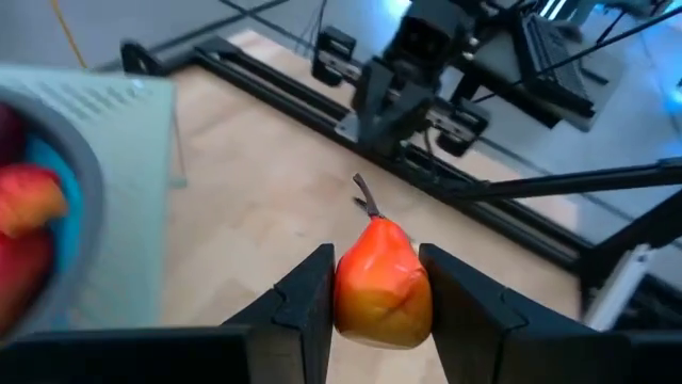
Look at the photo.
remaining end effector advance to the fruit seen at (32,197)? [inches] 1.9
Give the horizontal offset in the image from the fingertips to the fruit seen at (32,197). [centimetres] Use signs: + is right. -15.1
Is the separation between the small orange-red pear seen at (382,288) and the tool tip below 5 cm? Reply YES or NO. YES.
